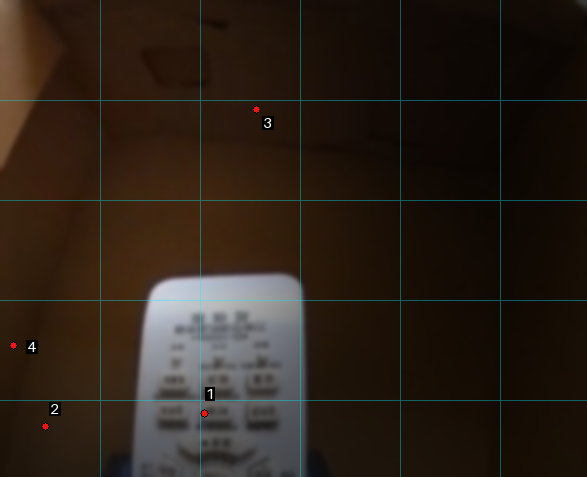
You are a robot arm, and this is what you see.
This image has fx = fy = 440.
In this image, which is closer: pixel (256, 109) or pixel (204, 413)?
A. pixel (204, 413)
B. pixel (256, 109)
A.
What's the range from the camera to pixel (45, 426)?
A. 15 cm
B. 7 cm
A.
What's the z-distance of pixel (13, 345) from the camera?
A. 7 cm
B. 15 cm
B.
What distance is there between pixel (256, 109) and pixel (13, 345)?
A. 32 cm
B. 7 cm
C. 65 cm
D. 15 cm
D.
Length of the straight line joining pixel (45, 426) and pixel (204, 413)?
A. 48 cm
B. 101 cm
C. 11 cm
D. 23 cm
C.
